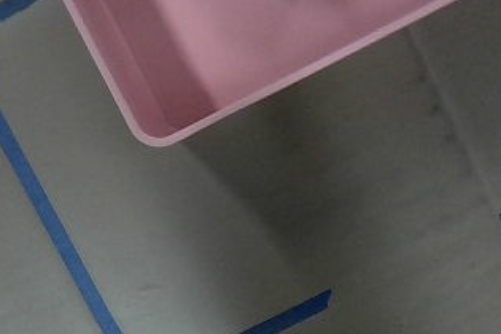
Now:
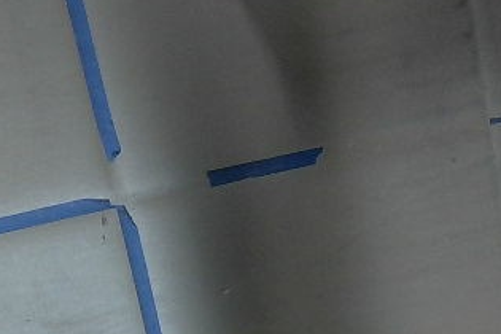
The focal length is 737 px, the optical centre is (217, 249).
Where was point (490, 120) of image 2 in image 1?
[500, 215]
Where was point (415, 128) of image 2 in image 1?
[422, 244]
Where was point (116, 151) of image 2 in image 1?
out of view
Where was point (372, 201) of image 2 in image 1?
[398, 329]
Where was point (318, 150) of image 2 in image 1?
[327, 293]
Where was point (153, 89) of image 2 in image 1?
[144, 276]
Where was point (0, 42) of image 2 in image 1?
out of view
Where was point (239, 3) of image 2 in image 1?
[207, 171]
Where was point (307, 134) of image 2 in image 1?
[311, 279]
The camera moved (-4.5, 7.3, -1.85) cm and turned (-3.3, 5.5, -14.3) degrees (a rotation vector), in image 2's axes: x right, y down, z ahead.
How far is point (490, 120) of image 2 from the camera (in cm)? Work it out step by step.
Match in image 1: (500, 215)
Lens distortion: small
With the camera's turn undone = (500, 215) rotated by (3.3, -5.5, 14.3) degrees = (427, 235)
Parallax in y = 235 - 120 = 115 px
Pixels from centre = 235 - 249 = -14 px
Depth = (focal length * move down - pixels from centre * move ahead) / parallax = (737 * 7.3 - (-14) * (-1.85)) / 115 = (5380.1 - 25.9) / 115 = 5354.2 / 115 = 46.6 cm
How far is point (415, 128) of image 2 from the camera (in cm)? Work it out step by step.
Match in image 1: (422, 244)
Lens distortion: small
With the camera's turn undone = (422, 244) rotated by (3.3, -5.5, 14.3) degrees = (348, 244)
Parallax in y = 244 - 128 = 116 px
Pixels from centre = 244 - 249 = -5 px
Depth = (focal length * move down - pixels from centre * move ahead) / parallax = (737 * 7.3 - (-5) * (-1.85)) / 116 = (5380.1 - 9.25) / 116 = 5370.85 / 116 = 46.3 cm
